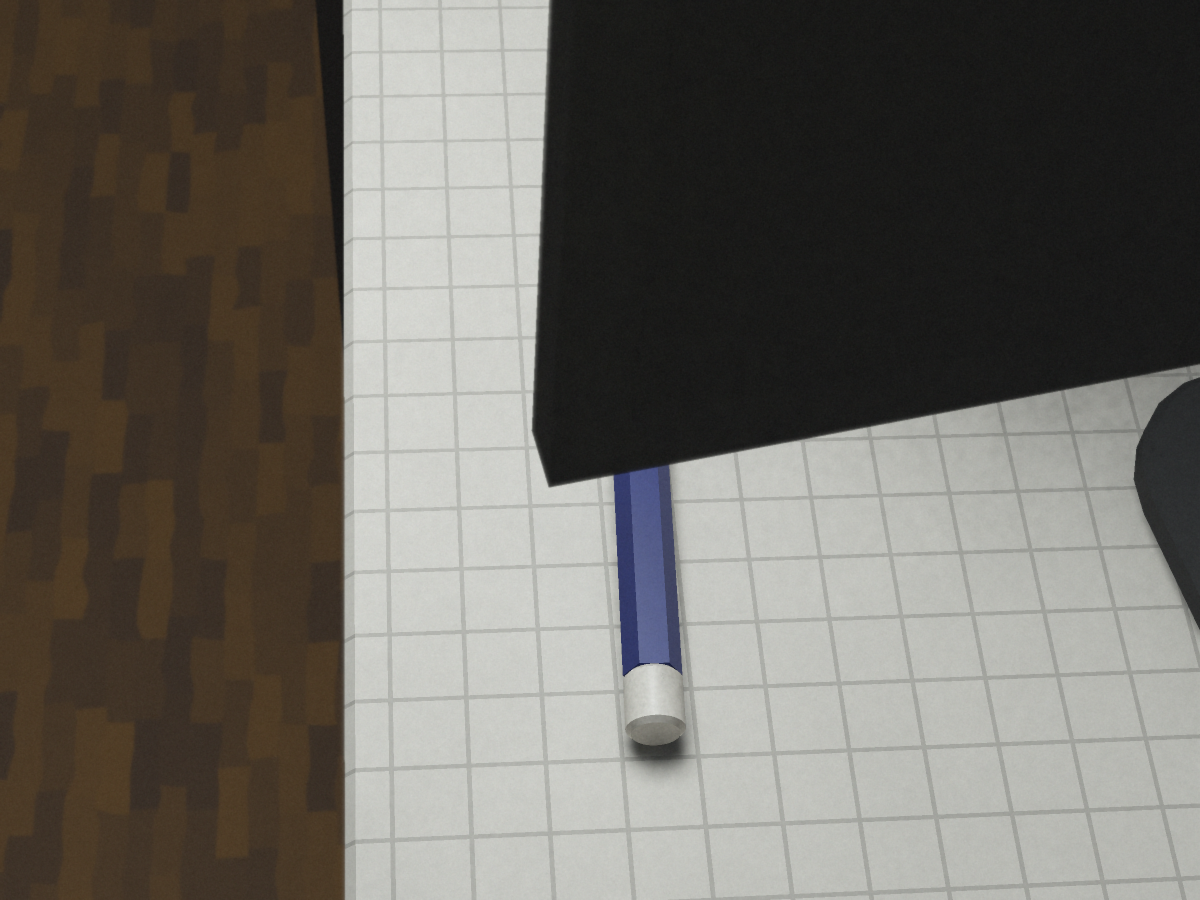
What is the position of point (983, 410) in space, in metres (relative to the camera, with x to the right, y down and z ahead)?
(0.078, -0.008, 0.435)

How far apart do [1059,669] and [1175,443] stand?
5.4 centimetres

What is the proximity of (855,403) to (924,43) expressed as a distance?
5.7cm

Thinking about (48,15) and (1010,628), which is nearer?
(1010,628)

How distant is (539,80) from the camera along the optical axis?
19.01 inches

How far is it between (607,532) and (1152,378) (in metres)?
0.121

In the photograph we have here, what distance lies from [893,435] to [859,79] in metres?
0.240

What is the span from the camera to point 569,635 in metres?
0.400

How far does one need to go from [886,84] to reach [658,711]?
200 mm

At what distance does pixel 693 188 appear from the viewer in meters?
0.202

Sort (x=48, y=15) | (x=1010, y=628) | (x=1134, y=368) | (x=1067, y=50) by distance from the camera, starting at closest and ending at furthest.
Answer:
(x=1067, y=50) < (x=1134, y=368) < (x=1010, y=628) < (x=48, y=15)

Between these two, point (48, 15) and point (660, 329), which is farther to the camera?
point (48, 15)

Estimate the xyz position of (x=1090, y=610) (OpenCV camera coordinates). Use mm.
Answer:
(94, 31, 409)

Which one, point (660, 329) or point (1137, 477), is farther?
point (1137, 477)

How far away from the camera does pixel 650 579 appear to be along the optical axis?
396 millimetres

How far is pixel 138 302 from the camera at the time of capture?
162.2 cm

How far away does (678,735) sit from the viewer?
384 millimetres

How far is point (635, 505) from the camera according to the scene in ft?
1.331

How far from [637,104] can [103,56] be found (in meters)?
1.657

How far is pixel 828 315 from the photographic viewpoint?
225 millimetres

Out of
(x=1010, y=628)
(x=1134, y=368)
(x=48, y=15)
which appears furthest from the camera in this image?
(x=48, y=15)

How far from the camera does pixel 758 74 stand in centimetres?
19.2

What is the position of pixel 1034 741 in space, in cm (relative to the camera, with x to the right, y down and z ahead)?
(8.0, 5.4, 39.2)
